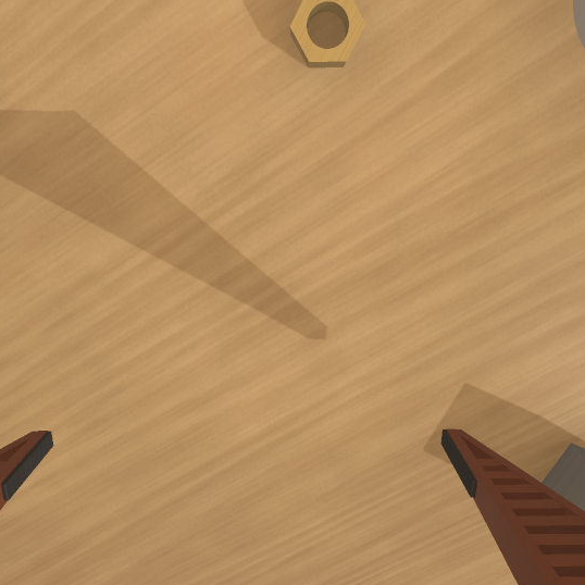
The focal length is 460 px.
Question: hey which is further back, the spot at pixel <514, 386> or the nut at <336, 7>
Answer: the spot at pixel <514, 386>

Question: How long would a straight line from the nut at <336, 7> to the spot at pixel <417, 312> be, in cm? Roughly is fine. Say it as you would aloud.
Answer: nine centimetres

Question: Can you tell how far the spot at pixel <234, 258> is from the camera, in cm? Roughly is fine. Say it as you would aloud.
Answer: fourteen centimetres

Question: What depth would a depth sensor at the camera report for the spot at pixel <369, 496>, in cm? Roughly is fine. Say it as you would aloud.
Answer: sixteen centimetres

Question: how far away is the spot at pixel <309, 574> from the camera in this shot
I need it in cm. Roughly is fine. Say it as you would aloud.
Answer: seventeen centimetres

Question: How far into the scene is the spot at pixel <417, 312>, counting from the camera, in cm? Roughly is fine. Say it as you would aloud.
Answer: fourteen centimetres

